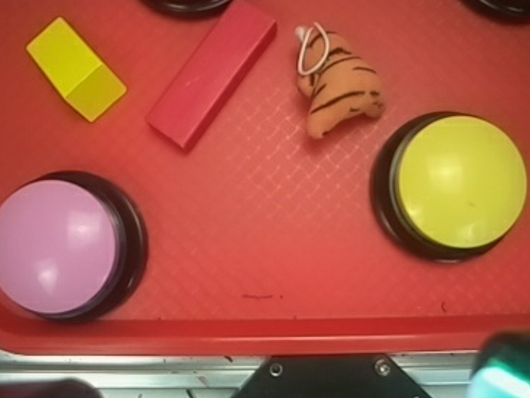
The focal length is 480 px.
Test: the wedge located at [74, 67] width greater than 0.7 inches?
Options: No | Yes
Yes
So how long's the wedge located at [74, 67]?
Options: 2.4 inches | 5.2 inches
2.4 inches
